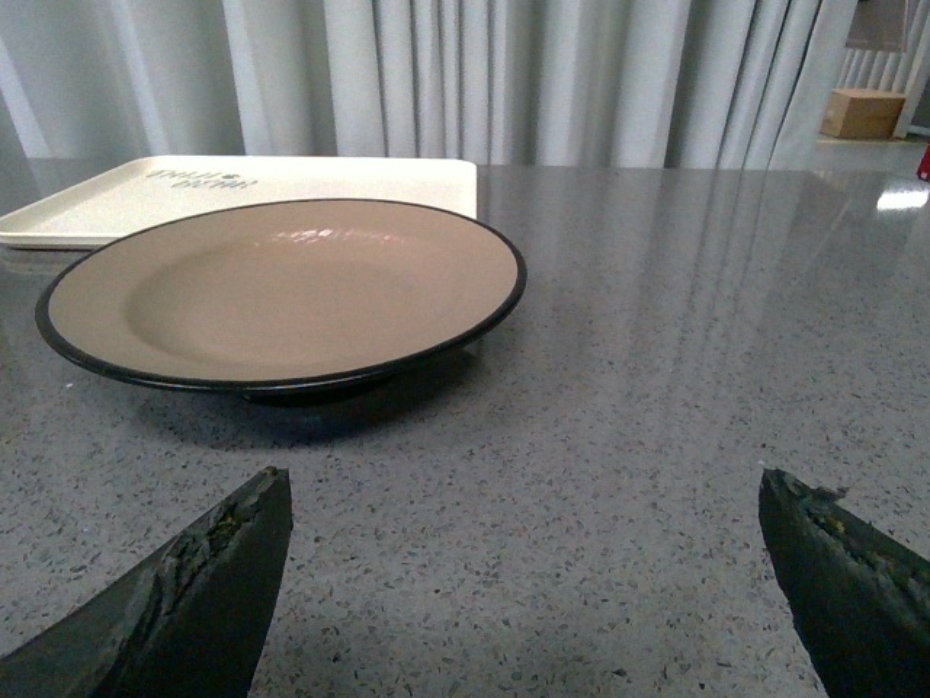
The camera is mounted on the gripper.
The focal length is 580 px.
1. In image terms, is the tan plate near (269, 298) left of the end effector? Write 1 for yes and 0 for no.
1
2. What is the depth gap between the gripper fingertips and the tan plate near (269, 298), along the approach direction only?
approximately 21.5 cm
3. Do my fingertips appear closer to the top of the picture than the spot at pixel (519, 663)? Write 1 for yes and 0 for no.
1
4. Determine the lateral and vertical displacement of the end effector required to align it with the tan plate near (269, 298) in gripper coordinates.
left by 11.7 cm and down by 6.3 cm
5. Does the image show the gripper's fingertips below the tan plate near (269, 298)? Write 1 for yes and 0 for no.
1
